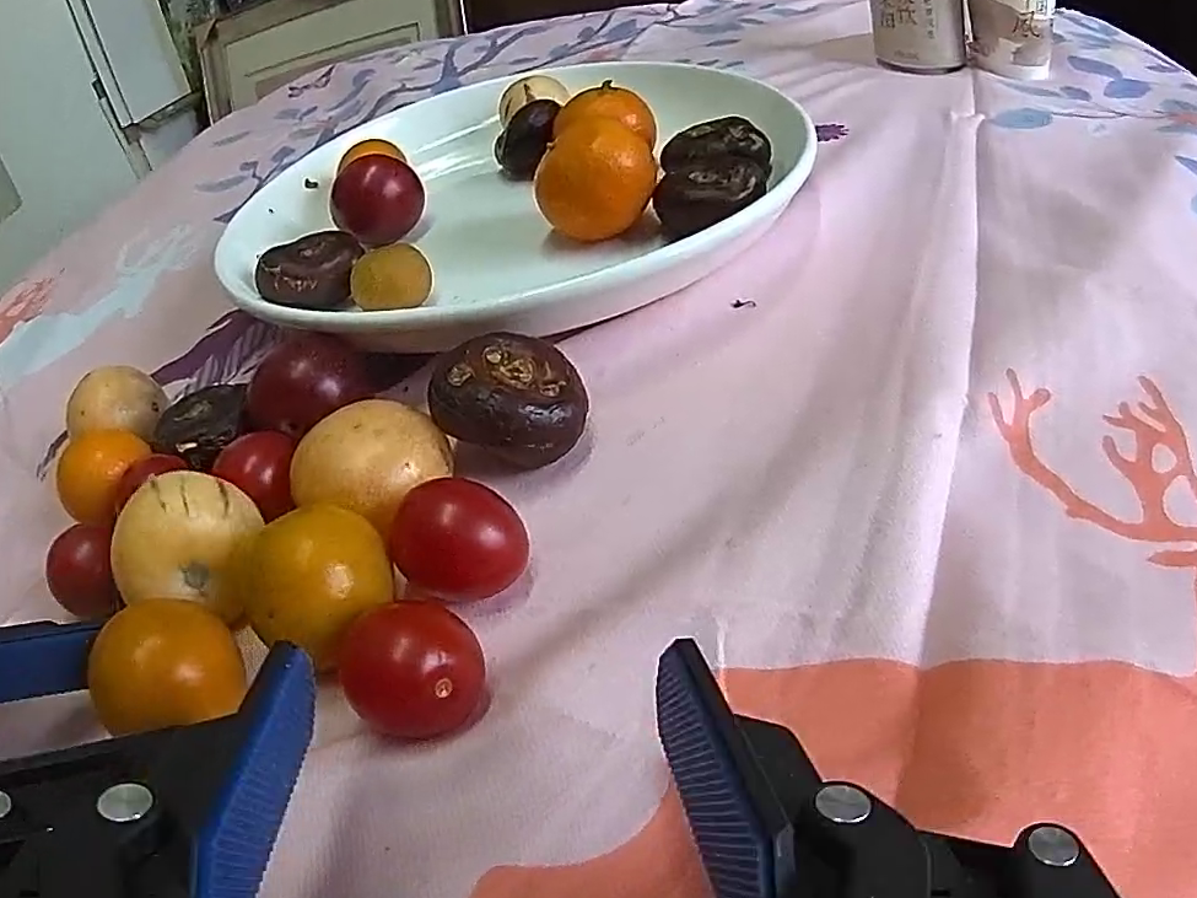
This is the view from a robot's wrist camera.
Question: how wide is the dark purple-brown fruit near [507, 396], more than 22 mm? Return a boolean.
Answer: true

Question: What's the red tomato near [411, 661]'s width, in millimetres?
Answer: 29 mm

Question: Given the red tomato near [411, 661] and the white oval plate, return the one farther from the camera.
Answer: the white oval plate

